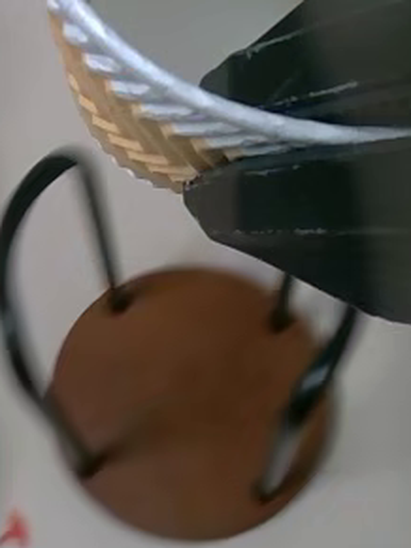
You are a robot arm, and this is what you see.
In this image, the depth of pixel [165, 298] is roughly 12 in.
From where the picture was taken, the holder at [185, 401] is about 11 in away.
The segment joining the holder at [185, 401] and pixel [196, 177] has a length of 8 in.
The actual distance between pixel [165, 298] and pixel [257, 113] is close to 9 in.
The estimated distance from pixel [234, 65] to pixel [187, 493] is 9 in.
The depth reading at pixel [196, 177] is 3 in.
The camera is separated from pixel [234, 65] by 3 in.
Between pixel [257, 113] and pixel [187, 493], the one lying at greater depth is pixel [187, 493].
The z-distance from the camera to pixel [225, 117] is 3 in.
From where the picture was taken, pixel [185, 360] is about 11 in away.
